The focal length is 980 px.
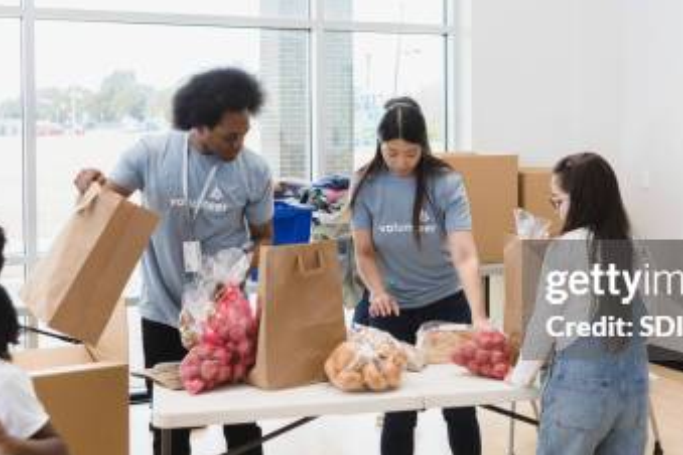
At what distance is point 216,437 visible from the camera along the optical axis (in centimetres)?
465

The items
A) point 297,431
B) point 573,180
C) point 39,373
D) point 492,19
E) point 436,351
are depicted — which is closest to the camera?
point 573,180

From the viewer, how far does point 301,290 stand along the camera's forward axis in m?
2.58

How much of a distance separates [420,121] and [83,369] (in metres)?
1.45

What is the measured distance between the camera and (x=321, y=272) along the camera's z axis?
261 centimetres

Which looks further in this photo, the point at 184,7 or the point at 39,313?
the point at 184,7

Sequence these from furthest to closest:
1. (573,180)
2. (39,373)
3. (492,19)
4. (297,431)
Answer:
(492,19) > (297,431) > (39,373) > (573,180)

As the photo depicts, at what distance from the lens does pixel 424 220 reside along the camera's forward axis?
317cm

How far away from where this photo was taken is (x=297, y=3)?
5.64 m

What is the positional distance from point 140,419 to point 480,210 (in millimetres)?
2065

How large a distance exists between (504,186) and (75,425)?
9.20 feet

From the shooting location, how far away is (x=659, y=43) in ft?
18.9

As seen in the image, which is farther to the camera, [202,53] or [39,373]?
[202,53]

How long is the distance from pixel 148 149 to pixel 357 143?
295 cm

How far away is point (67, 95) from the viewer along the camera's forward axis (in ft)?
17.2

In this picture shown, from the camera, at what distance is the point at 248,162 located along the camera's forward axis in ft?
10.1

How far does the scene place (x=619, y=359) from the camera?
2.41m

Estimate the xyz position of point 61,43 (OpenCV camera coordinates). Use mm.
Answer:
(-1457, -964, 5189)

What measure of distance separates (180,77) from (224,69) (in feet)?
8.65

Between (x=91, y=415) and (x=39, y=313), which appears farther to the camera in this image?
(x=91, y=415)

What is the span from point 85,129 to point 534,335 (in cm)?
344

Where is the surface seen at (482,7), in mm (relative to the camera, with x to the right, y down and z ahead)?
(858, -1344, 5878)

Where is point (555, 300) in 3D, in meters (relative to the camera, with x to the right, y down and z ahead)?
(0.53, 0.18, 2.44)
